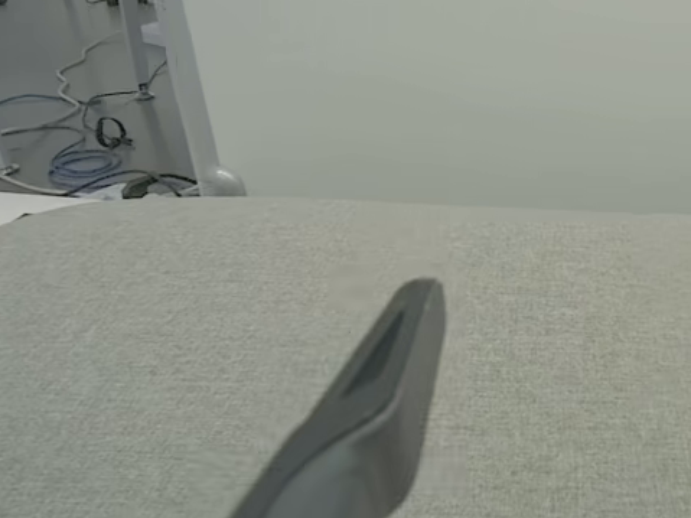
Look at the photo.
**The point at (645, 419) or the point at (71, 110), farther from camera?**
the point at (71, 110)

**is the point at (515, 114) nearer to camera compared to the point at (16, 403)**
no

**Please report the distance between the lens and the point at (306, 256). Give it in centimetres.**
about 40.9 centimeters

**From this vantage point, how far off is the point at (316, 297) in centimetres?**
about 36.9 centimeters

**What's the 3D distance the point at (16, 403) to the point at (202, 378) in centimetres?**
about 7.3 centimeters

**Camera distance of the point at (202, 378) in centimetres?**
about 33.0 centimeters

